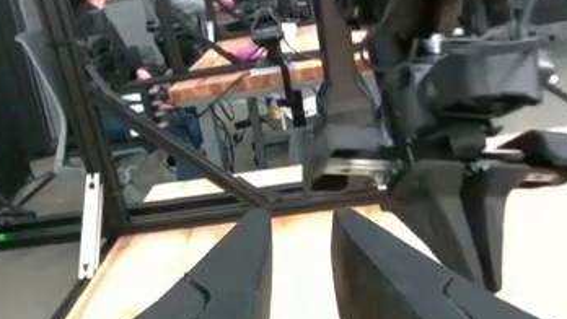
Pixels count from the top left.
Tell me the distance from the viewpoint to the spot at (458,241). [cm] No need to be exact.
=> 31 cm, roughly.
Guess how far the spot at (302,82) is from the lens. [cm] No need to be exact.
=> Roughly 163 cm.
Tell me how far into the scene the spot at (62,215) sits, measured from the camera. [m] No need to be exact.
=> Roughly 0.87 m.
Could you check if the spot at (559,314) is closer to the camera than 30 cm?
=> nope
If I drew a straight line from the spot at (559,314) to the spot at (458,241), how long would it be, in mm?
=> Looks like 262 mm.
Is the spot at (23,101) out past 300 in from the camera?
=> nope
